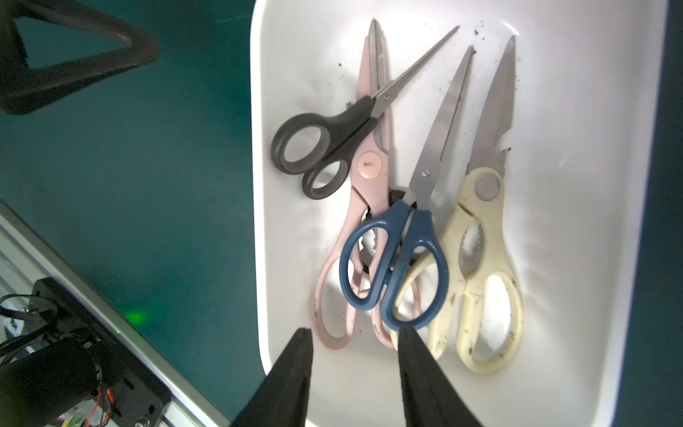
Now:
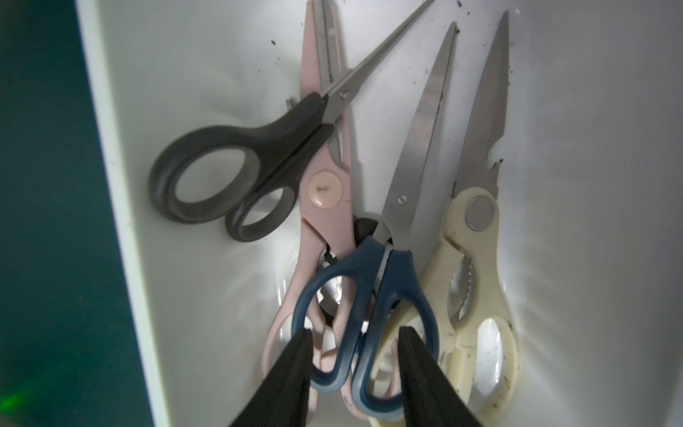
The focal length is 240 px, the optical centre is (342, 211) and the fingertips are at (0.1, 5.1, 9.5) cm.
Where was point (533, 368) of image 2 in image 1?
[534, 322]
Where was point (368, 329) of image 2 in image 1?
[394, 268]
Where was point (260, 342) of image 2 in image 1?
[314, 278]
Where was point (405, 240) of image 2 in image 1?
[426, 202]
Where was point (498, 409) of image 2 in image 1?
[503, 358]
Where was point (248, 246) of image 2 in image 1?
[313, 204]
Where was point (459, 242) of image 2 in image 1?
[470, 208]
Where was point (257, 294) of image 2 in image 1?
[314, 243]
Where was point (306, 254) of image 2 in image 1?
[352, 213]
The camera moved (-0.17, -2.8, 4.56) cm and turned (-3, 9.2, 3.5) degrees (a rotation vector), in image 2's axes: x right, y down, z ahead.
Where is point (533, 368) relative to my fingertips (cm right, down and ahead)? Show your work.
In image 1: (534, 322)
Lens distortion: small
With the camera's turn undone = (534, 322) rotated by (3, -9.2, -3.5) degrees = (480, 287)
Shift in y = 287 - 368 = -81 px
Pixels from centre = 287 - 211 = 76 px
Depth = (focal length * move down - pixels from centre * move ahead) / shift = (240 * (-2.8) - 76 * 4.56) / (-81) = (-672 - 346.56) / (-81) = -1018.56 / (-81) = 12.6 cm
Right of the camera ≈ 10.1 cm
Down from the camera ≈ 7.7 cm
From the fingertips = (right, down, depth) - fingertips = (10.1, 7.7, 12.6) - (0.1, 5.1, 9.5) = (10.0, 2.6, 3.1) cm
If I closed now, would that point be between the fingertips? no
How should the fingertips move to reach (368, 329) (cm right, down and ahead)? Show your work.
In image 1: (394, 268)
Lens distortion: small
With the camera's turn undone = (394, 268) rotated by (3, -9.2, -3.5) degrees = (357, 252)
Shift in y = 252 - 329 = -77 px
Pixels from centre = 252 - 211 = 41 px
Depth = (focal length * move down - pixels from centre * move ahead) / shift = (240 * (-2.8) - 41 * 4.56) / (-77) = (-672 - 186.96) / (-77) = -858.96 / (-77) = 11.2 cm
Right of the camera ≈ 1.2 cm
Down from the camera ≈ 5.1 cm
From the fingertips = (right, down, depth) - fingertips = (1.2, 5.1, 11.2) - (0.1, 5.1, 9.5) = (1.1, 0.0, 1.7) cm
If I closed now, would that point be between the fingertips? maybe
